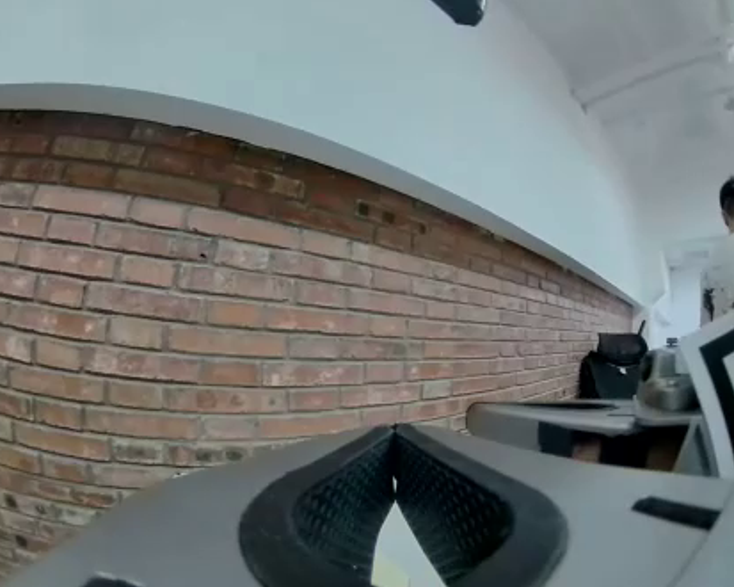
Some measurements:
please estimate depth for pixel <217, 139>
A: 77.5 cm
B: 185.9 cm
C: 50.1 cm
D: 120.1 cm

C

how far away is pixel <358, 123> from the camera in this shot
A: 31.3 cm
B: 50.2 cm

B

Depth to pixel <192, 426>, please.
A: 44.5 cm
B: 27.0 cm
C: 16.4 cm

A

